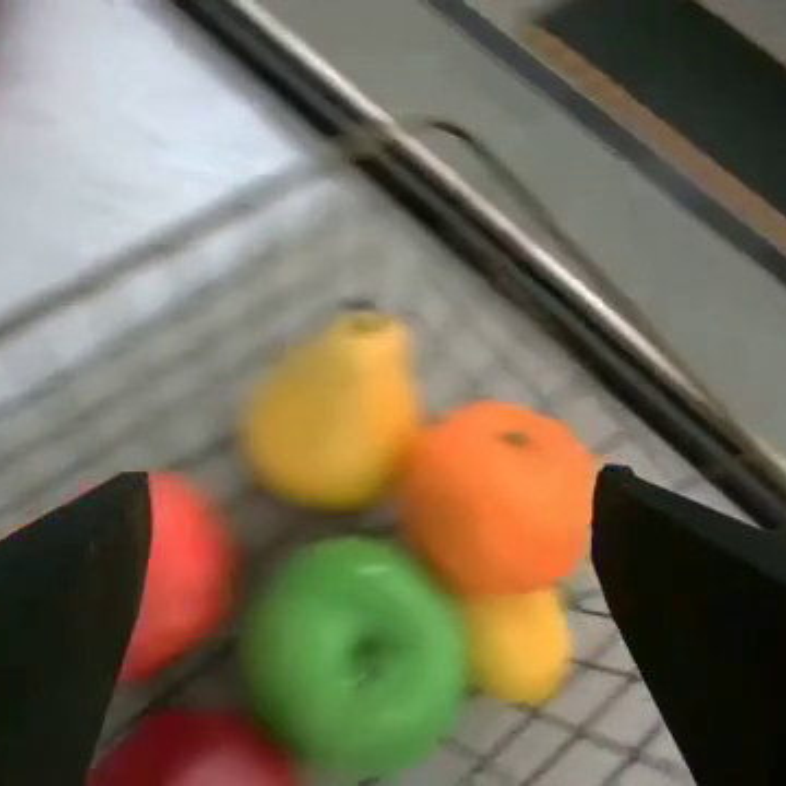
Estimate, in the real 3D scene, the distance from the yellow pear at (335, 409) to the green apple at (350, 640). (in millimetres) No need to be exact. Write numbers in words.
eighty millimetres
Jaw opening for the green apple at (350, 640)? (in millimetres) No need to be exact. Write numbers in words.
seventy-six millimetres
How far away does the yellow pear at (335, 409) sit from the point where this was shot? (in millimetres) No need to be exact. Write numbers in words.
two hundred sixty millimetres
